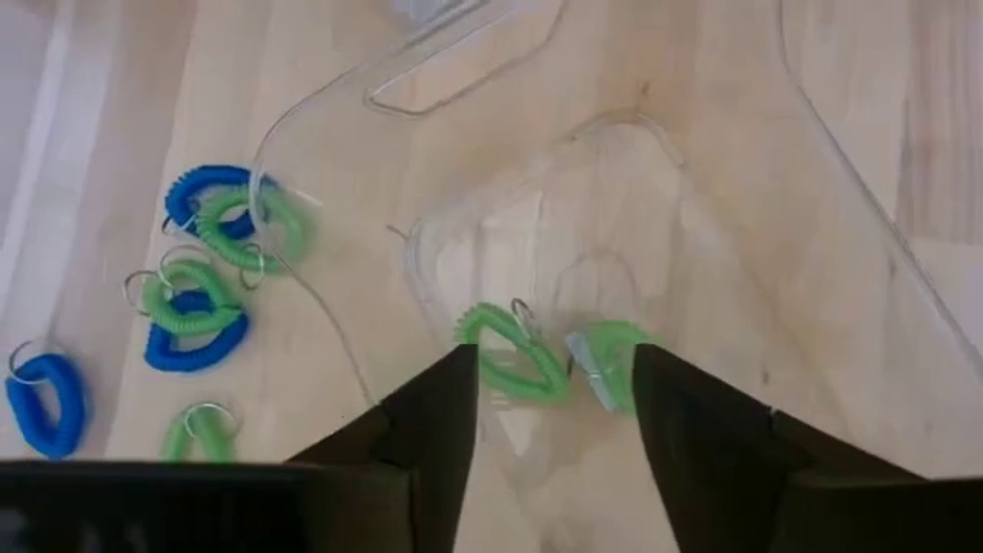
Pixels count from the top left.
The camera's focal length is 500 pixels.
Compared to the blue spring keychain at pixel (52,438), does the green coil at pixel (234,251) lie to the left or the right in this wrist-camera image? right
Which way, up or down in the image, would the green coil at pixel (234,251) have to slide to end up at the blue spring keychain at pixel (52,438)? down
